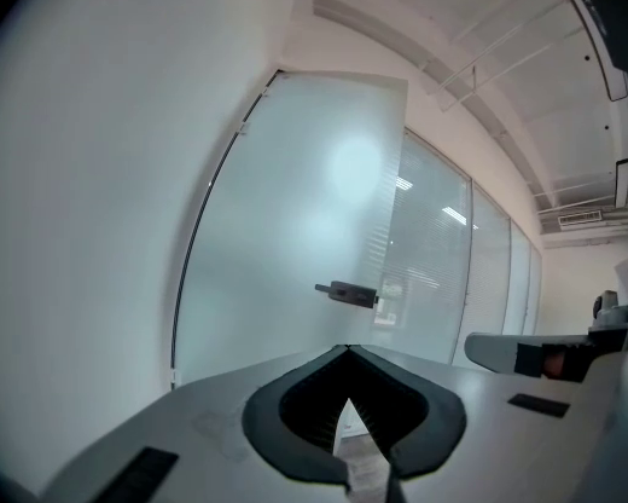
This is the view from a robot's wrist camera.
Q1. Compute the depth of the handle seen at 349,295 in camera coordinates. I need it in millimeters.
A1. 645

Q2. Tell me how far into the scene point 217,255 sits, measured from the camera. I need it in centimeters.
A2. 80.0

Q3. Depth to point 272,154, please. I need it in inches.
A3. 33.3

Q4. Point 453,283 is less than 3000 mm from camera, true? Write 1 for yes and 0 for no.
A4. 1

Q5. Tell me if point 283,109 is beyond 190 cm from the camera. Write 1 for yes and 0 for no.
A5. 0

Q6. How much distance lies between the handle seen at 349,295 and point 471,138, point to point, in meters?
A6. 2.374

